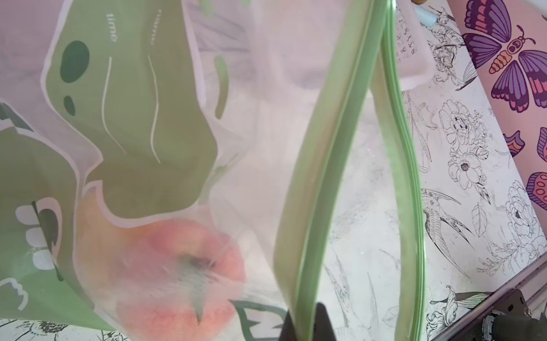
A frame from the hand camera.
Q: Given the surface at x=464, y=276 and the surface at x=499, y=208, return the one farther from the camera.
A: Looks like the surface at x=499, y=208.
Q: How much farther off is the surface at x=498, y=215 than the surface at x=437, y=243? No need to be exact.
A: That's about 7 cm.
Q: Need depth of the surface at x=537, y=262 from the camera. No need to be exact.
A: Around 54 cm.
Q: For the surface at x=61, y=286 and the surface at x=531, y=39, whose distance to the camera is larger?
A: The surface at x=531, y=39 is the farther one.
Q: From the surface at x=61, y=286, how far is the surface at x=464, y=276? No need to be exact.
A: Just about 52 cm.
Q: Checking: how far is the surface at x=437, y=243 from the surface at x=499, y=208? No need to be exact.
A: I'd say 19 cm.
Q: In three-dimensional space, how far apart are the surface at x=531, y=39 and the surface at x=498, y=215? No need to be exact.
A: Close to 34 cm.
